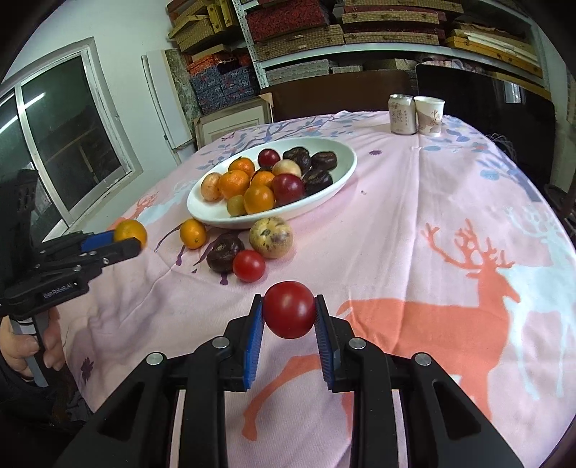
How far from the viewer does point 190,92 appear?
1.30 m

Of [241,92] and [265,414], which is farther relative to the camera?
[241,92]

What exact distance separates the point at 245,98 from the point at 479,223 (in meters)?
1.57

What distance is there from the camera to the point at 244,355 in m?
0.07

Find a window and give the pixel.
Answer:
[68,136]

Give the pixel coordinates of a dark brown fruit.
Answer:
(223,252)

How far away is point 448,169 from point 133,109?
163.9 centimetres

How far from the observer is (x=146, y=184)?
3.990 ft

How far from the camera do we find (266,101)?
113.4cm

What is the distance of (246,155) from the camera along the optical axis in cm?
39.8

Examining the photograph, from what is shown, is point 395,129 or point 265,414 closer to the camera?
point 265,414

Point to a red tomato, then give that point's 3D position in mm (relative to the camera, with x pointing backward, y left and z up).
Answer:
(288, 309), at (-107, 0, -32)

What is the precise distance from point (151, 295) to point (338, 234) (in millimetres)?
223

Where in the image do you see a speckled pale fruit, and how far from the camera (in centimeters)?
(270,237), 19.8 centimeters

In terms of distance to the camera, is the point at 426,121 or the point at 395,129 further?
the point at 395,129

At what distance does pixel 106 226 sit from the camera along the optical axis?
3.254 feet

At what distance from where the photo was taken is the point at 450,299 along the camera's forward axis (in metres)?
0.13

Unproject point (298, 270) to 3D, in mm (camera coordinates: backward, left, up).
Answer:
(-200, -8, -23)

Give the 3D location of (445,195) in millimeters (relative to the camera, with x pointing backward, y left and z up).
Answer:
(-216, -190, 61)

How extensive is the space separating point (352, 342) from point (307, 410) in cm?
7.1

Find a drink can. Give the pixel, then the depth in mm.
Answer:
[401,114], 373 mm

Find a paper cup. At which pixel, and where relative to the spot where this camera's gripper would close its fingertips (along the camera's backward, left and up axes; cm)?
(430, 115), offset (-20.7, -29.5, 31.0)

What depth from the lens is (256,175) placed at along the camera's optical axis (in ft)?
0.93
